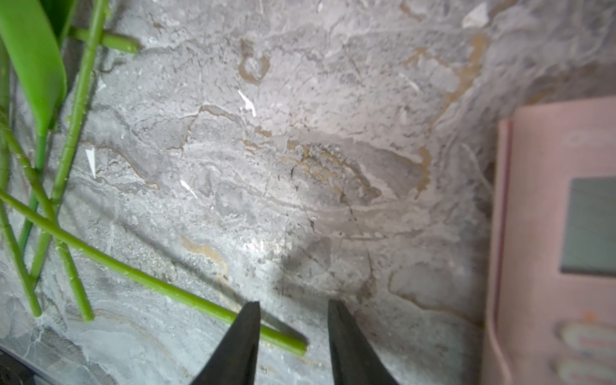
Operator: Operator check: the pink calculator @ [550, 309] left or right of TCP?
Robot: right
